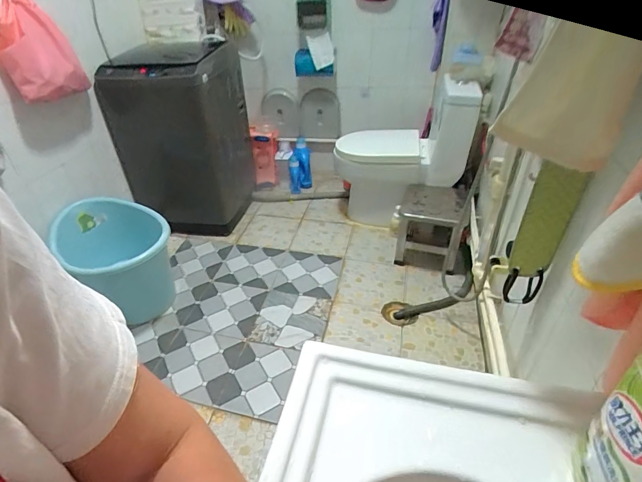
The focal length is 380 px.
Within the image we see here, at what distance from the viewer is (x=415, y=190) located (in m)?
1.98

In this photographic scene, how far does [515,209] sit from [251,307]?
3.627ft

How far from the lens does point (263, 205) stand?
250.8 cm

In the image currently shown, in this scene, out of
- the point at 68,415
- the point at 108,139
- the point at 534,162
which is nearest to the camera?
the point at 68,415

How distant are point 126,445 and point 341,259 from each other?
1.73 m

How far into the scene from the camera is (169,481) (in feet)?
0.79

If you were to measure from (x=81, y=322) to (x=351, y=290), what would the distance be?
5.331ft

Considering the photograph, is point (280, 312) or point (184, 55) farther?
point (184, 55)

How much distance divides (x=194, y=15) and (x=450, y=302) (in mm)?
1928

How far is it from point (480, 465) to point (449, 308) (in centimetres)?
133.3

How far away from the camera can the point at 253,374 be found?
55.73 inches

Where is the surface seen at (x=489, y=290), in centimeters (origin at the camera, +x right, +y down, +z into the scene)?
(59.0, 17.7, 140.2)

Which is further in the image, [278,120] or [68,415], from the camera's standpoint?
[278,120]

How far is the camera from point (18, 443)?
163 mm

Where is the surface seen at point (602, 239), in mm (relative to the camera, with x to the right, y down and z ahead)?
(239, 0, 349)

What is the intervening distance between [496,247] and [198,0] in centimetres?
188.4

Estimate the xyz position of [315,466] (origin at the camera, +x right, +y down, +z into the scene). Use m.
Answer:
(-0.008, 0.252, 0.418)

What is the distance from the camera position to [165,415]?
259mm

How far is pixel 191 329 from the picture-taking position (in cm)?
160.0

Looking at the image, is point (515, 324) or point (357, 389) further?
point (515, 324)

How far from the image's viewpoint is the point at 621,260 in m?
0.34

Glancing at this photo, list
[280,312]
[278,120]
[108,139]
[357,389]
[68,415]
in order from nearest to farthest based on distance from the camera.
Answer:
1. [68,415]
2. [357,389]
3. [280,312]
4. [108,139]
5. [278,120]

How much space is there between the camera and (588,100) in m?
0.42
